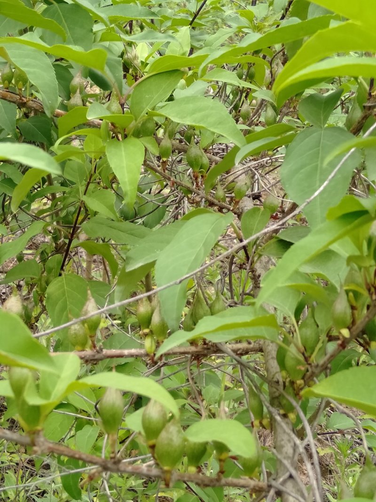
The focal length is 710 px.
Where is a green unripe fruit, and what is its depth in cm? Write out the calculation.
Location: (170, 446)
Edge pixels: (166, 470), (175, 418)
Apparent size = sqrt((175 - 166)^2 + (470 - 418)^2) = 53 px
Real size: about 1.9 cm
Distance = focal length * real size / apparent size = 710 * 1.9 / 53 = 25.5 cm
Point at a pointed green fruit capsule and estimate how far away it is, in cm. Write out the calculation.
Location: (309, 333)
Edge pixels: (309, 309), (309, 355)
Apparent size = 355 - 309 = 46 px
Real size: about 1.9 cm
Distance = focal length * real size / apparent size = 710 * 1.9 / 46 = 29.3 cm
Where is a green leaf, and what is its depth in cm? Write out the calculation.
Location: (226, 327)
Edge pixels: (160, 346), (275, 319)
Apparent size = sqrt((275 - 160)^2 + (346 - 319)^2) = 118 px
Real size: about 4.4 cm
Distance = focal length * real size / apparent size = 710 * 4.4 / 118 = 26.5 cm
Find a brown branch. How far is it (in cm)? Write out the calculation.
Location: (172, 351)
Edge pixels: (52, 354), (261, 348)
Apparent size = sqrt((261 - 52)^2 + (354 - 348)^2) = 209 px
Real size: about 9.3 cm
Distance = focal length * real size / apparent size = 710 * 9.3 / 209 = 31.6 cm
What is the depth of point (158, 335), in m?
0.313
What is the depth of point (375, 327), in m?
0.307
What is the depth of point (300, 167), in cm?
32.0
